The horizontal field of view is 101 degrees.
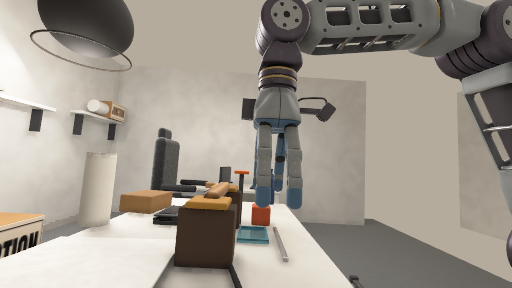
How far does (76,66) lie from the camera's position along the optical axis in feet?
10.325

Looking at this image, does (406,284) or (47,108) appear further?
(47,108)

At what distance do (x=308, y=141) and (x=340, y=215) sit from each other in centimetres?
151.2

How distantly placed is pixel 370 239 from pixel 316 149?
1.703 metres

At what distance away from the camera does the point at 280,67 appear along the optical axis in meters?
0.308

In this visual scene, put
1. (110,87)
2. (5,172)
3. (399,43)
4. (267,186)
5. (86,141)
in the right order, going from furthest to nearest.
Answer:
(110,87), (86,141), (5,172), (399,43), (267,186)

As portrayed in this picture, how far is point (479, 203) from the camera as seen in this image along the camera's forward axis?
4.005 m

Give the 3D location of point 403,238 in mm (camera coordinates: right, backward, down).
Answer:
(2331, -3378, 1493)

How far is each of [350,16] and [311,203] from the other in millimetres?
4031

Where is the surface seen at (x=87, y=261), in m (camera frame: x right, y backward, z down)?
(-0.429, -0.544, 0.299)

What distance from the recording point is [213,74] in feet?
13.785

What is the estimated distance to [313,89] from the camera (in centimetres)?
422.6

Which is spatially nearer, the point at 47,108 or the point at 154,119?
the point at 47,108

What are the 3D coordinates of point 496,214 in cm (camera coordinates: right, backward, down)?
(418.6, -372.1, 122.7)

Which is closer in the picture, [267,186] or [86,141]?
[267,186]

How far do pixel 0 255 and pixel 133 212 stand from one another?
1.325 meters

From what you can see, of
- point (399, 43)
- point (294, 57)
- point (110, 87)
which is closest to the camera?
point (294, 57)

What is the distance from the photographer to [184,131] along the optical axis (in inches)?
160.98

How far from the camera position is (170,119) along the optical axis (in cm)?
410.2

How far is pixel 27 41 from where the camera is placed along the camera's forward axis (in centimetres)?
245.7

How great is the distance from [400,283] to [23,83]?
4509mm

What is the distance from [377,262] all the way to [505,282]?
1161 mm

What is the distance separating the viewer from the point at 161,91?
4.146 meters
